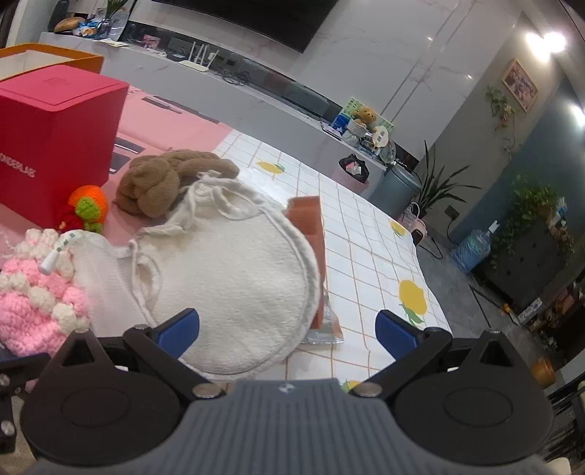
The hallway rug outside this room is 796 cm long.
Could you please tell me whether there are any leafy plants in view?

Yes, there are leafy plants in the background.

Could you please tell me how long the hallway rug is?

796 cm

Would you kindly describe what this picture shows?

A gripper with blue-tipped fingers is over a table holding a translucent white plastic bag, a fuzzy pink and white item, a brown plush item and a red box, with a shelf and plants in the background.

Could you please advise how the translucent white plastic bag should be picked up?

Gently pinch a loose fold.

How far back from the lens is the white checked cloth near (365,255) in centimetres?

~44.7 cm

